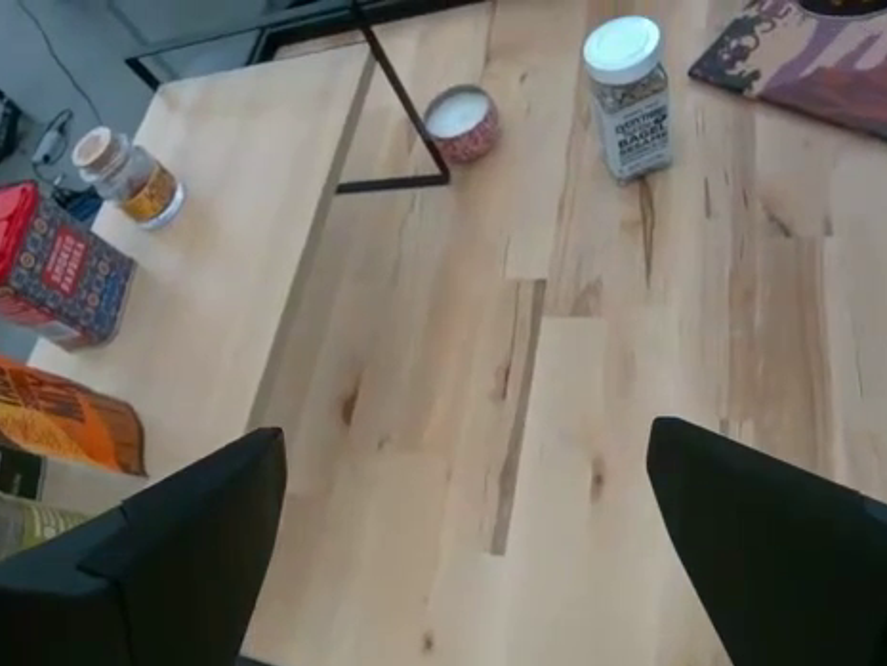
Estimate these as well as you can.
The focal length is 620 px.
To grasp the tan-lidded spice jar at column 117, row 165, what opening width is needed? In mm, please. 38mm
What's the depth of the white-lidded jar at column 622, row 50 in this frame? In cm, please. 37.4cm
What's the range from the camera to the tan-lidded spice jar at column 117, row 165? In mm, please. 374mm
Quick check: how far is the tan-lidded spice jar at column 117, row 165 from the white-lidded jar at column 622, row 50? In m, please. 0.316m
